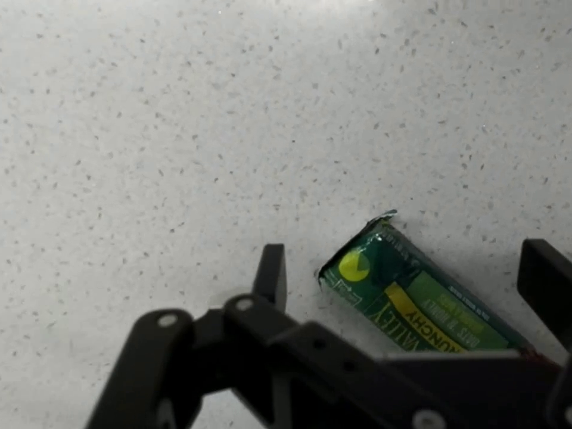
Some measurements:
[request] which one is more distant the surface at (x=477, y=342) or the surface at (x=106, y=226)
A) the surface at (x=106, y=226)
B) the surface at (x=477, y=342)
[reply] A
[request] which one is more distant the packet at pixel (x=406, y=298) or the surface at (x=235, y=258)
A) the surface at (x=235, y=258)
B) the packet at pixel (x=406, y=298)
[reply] A
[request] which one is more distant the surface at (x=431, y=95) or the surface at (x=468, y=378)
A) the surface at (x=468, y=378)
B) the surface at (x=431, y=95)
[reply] B
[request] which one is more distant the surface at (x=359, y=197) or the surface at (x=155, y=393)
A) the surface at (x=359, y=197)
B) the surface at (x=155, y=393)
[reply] A
